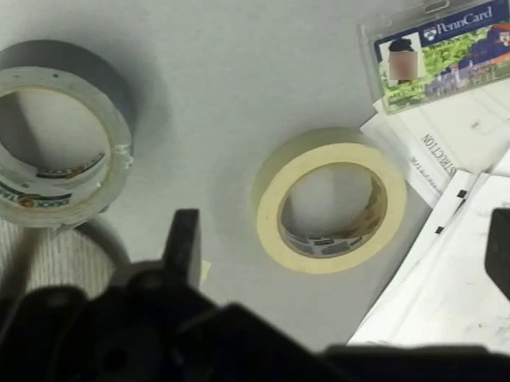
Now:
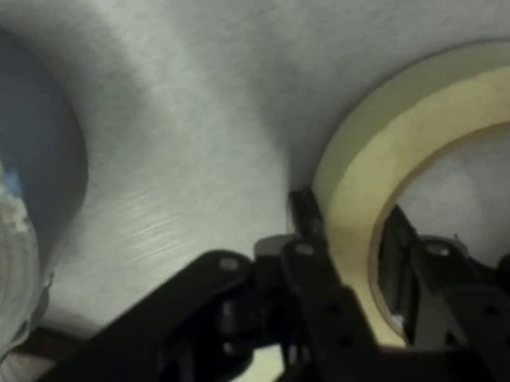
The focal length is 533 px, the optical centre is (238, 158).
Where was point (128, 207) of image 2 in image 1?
[141, 165]
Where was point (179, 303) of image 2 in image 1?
on the gripper
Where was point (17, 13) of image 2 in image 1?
[126, 70]
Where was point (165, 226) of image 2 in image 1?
[155, 179]
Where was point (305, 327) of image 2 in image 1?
on the gripper
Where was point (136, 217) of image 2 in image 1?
[143, 171]
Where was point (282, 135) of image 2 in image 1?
[222, 151]
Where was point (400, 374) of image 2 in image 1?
on the gripper
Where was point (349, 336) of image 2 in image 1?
on the gripper
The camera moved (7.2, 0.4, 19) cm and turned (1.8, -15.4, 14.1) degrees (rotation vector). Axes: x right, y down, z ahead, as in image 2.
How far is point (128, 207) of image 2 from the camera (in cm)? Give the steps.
In image 1: (141, 165)
Lens distortion: small
Without the rotation = (141, 165) rotated by (-1.8, 15.4, -14.1) degrees = (291, 187)
Disparity in x = 291 − 128 = 163 px
Pixels from centre = 291 − 238 = 53 px
Depth = (focal length × move right − pixels from centre × move ahead) ÷ disparity = (533 × 7.2 − 53 × 19) ÷ 163 = (3837.6 − 1007) ÷ 163 = 2830.6 ÷ 163 = 17.4 cm
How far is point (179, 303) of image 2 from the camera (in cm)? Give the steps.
In image 1: it moves with the camera, so can't triangulate
Depth by eye ≈ 10.6 cm
